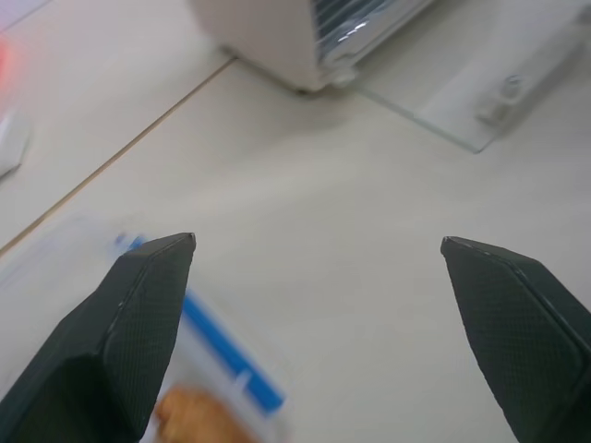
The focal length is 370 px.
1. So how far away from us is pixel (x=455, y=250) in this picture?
about 9.6cm
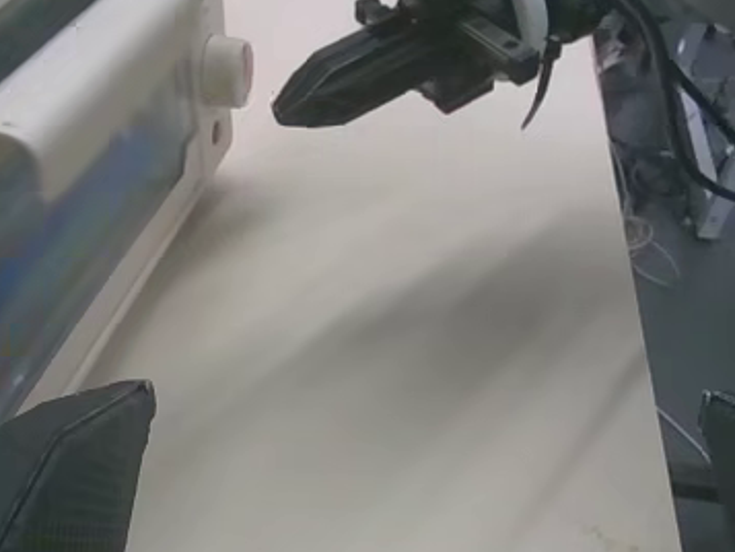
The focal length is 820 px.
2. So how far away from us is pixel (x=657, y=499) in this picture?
about 32.1cm
